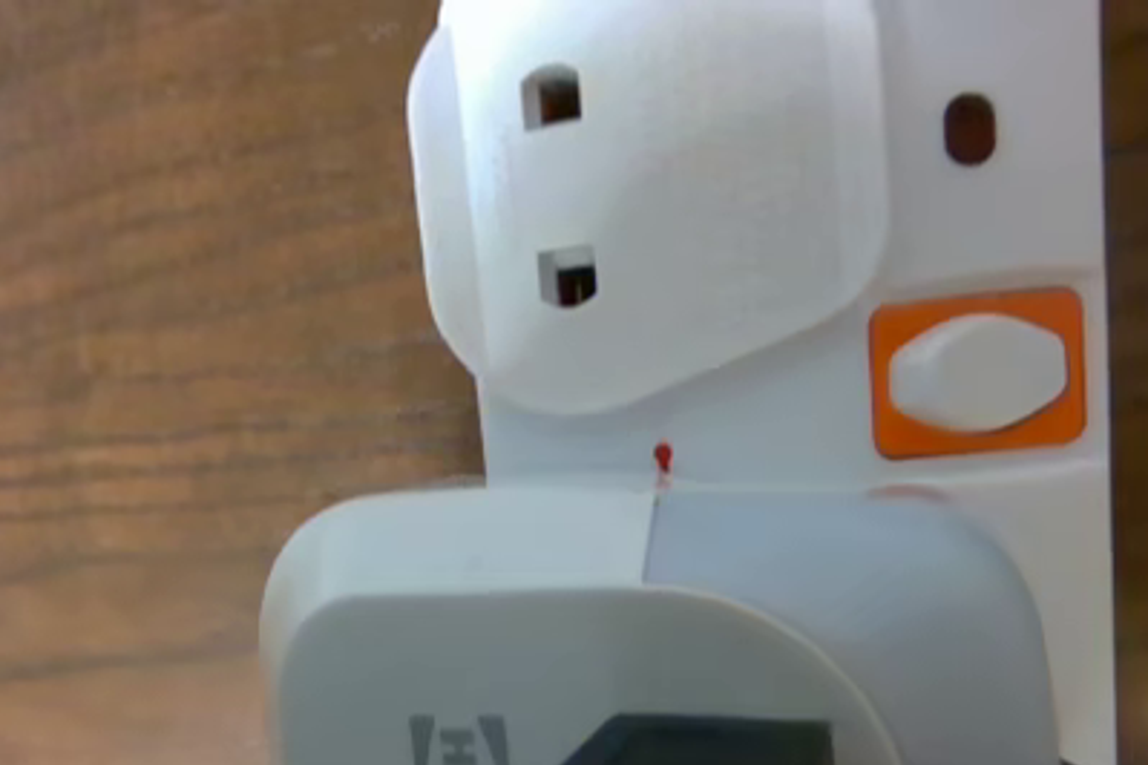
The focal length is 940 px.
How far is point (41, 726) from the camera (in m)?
0.169
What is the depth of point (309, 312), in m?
0.140
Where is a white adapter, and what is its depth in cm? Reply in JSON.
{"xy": [761, 191], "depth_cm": 9.0}
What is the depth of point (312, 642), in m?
0.079
